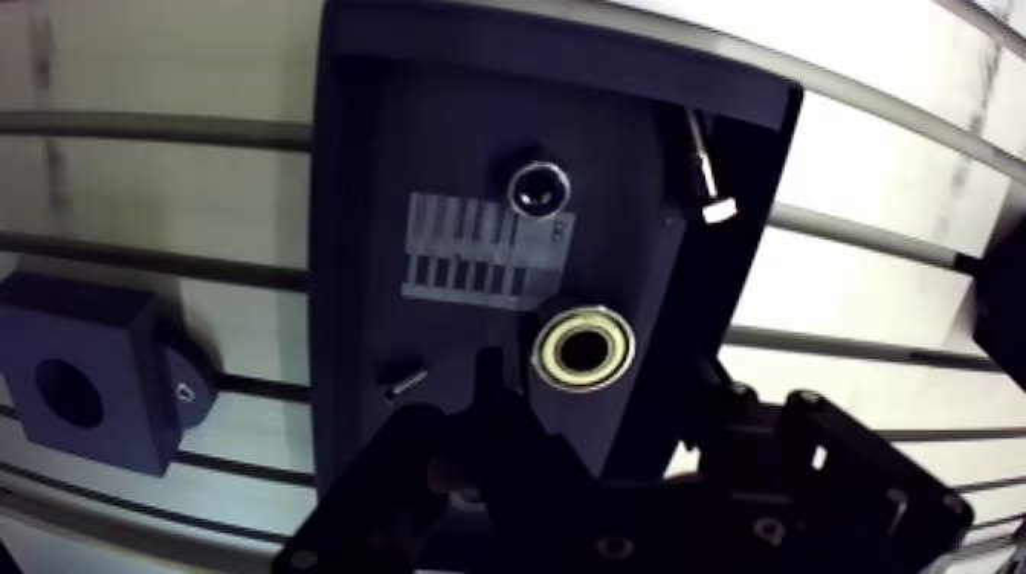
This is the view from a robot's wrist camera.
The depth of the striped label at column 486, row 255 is 18.3 centimeters.
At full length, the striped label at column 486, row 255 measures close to 5.0 centimeters.
